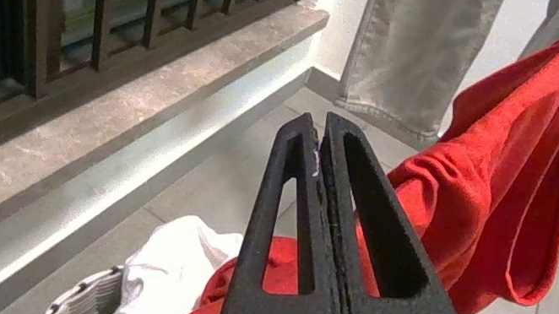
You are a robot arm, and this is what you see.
<question>If I'm looking through this camera, how far away is the spot at pixel (51,143)? I need it in millimetres.</question>
<answer>Approximately 841 millimetres.</answer>
<question>Give me the range from the camera to the spot at pixel (29,180). I need it in millimetres.</question>
<answer>Maybe 784 millimetres.</answer>
<question>Please verify whether the lens is less than 2000 millimetres from the spot at pixel (152,144). True or false?</question>
<answer>true</answer>
